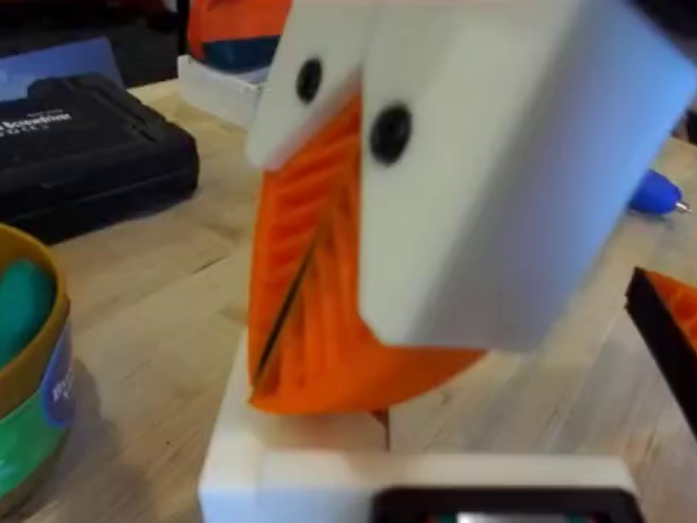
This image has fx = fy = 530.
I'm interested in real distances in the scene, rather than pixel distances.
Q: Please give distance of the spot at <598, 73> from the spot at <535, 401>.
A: 0.315 m
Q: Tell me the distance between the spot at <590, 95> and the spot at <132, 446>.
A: 0.294 m
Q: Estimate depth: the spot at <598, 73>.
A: 0.085 m
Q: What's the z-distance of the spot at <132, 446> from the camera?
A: 0.298 m
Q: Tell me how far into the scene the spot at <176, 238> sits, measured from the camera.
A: 0.445 m
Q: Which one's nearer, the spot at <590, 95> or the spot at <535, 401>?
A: the spot at <590, 95>
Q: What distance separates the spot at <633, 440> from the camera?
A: 0.342 m
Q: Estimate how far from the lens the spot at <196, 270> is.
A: 0.418 m
